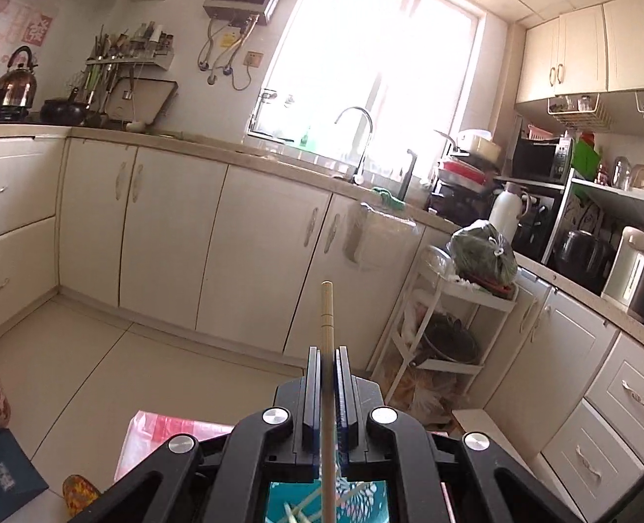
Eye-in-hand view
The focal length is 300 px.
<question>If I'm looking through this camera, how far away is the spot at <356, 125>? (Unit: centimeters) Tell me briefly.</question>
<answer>From where the picture was taken, the spot at <356, 125> is about 151.9 centimeters away.</answer>
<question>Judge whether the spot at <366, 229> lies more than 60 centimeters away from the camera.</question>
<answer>yes</answer>
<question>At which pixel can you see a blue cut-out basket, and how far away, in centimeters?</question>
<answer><364, 506>, 19.9 centimeters</answer>
